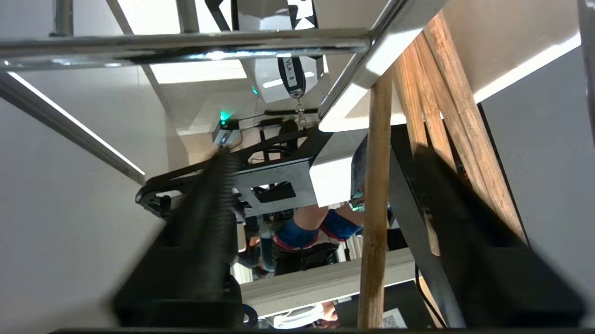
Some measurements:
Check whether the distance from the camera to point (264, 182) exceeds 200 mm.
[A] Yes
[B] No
[A] Yes
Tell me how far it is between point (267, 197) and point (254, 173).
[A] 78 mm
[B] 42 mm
[A] 78 mm
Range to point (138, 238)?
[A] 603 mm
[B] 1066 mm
[A] 603 mm
